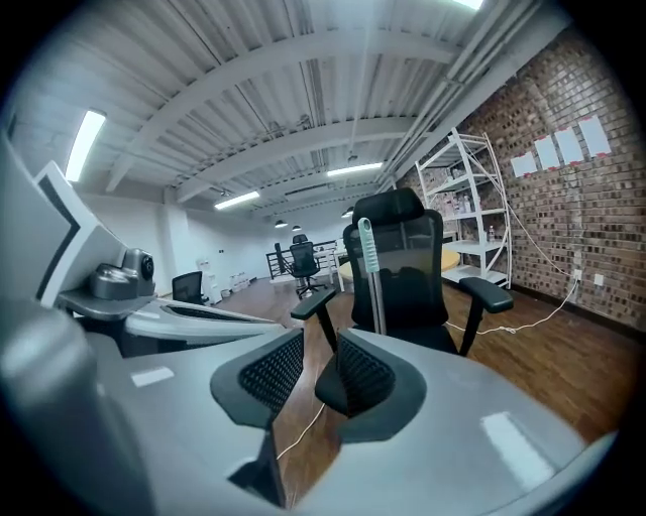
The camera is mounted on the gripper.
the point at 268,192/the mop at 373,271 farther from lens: The point at 268,192
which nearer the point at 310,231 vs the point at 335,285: The point at 335,285
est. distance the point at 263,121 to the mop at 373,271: 9.2 ft
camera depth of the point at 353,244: 2.7 ft
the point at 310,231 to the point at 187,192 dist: 12.5 ft
